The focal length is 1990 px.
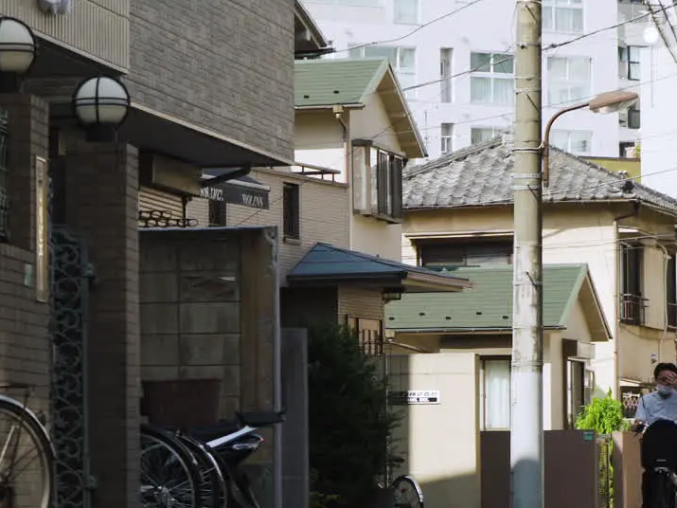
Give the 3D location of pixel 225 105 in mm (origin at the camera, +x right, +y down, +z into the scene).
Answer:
(-1152, -1516, 20433)

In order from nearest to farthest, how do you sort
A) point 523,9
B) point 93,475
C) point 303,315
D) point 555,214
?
point 93,475 → point 523,9 → point 303,315 → point 555,214

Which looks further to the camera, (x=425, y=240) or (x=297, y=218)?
(x=425, y=240)

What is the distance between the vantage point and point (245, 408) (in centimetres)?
1737

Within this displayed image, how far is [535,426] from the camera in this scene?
75.5 ft

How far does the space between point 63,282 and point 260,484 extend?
4125 millimetres

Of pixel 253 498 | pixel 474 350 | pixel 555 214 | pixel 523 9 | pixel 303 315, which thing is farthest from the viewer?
pixel 555 214

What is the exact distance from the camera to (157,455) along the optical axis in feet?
48.0

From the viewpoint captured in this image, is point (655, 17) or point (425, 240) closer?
point (655, 17)

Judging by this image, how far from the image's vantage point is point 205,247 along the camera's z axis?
17584 millimetres

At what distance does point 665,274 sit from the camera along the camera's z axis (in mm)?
51215

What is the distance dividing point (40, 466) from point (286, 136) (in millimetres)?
11362

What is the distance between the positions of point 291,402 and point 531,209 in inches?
264

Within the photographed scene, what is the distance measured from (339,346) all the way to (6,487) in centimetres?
860

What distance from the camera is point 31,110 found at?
12.7 m

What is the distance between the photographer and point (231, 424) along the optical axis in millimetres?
15557

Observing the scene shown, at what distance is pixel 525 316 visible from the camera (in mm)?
23512

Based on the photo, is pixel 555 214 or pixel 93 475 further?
pixel 555 214

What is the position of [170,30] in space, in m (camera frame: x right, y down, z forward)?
(-1.60, -2.13, 19.13)

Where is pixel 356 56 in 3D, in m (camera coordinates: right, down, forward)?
(0.68, -7.43, 75.09)

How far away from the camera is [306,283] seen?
31.2 m

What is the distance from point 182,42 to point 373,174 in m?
16.8

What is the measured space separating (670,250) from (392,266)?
75.7 ft
